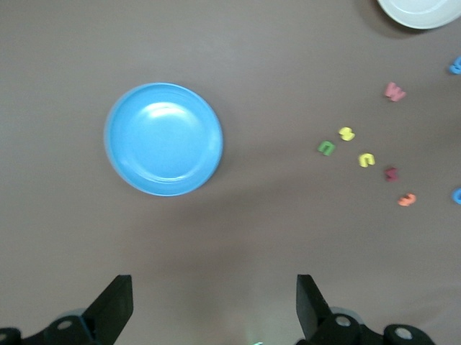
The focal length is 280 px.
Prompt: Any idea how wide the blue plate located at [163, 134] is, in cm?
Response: 20.0 centimetres

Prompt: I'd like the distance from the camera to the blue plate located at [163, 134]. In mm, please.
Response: 496 millimetres

